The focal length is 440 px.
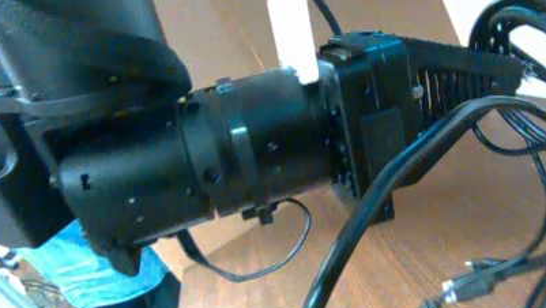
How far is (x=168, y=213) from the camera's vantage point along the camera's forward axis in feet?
0.572

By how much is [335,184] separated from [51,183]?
0.114 m

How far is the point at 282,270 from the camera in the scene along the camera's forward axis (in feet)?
2.513

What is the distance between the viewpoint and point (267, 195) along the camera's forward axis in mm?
180

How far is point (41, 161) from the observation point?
187 millimetres

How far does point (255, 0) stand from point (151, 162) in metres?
0.774

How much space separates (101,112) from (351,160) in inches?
3.54

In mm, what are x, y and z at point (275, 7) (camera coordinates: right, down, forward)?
(1, -54, 168)

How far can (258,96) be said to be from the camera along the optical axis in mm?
176

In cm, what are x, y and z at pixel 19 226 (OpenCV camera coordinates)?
(-10.2, 3.0, 18.4)

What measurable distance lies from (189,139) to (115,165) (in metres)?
0.029

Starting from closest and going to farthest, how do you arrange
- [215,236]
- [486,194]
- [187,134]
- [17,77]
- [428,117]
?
[17,77], [187,134], [428,117], [486,194], [215,236]

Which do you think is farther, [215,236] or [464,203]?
[215,236]

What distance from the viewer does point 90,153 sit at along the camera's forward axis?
0.169m

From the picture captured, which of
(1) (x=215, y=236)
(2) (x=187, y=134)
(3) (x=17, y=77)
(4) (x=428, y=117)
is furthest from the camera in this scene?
(1) (x=215, y=236)

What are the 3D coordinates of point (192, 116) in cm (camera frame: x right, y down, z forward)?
(-3.1, -1.4, 17.5)

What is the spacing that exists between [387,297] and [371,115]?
18.50 inches

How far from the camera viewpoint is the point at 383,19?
945 millimetres

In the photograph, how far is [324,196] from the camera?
0.938 meters

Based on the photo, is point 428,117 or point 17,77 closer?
point 17,77

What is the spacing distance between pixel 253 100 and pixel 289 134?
0.064 ft

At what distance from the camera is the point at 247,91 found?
17.8 centimetres

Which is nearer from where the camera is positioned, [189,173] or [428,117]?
[189,173]
